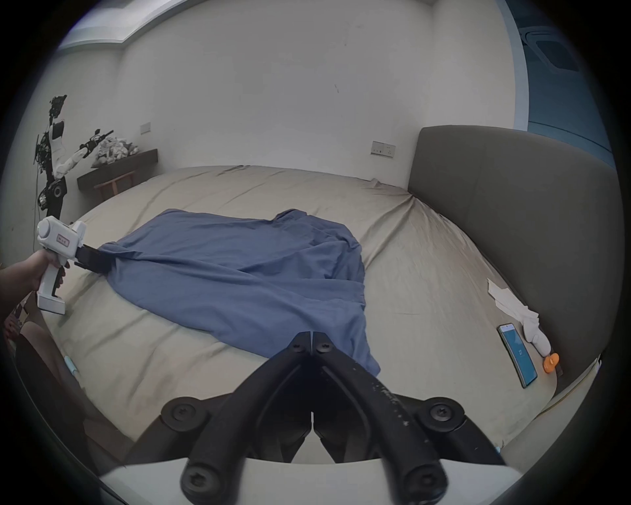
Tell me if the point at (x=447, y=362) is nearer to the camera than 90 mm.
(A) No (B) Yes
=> (A)
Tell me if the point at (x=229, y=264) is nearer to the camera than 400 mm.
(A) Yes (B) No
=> (A)
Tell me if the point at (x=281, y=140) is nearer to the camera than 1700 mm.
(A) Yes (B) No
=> (A)
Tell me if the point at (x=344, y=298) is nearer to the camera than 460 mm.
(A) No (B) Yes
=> (B)
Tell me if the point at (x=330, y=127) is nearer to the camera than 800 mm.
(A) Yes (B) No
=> (B)
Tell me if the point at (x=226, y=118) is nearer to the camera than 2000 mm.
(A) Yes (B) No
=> (A)
